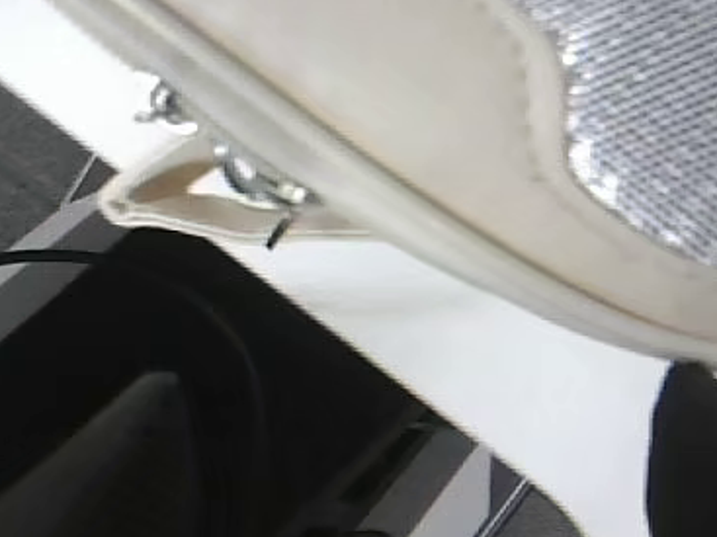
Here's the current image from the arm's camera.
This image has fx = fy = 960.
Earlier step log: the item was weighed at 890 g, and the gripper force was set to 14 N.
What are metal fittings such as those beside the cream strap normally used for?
They are normally used to fasten or connect a strap.

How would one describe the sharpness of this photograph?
Soft and somewhat blurry

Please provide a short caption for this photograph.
Cream item with silver textured panel on a white surface

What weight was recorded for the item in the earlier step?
890 g

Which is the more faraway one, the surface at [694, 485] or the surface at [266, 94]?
the surface at [266, 94]

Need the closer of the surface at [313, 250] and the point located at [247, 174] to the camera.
the point located at [247, 174]

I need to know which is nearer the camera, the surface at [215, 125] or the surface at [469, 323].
the surface at [215, 125]

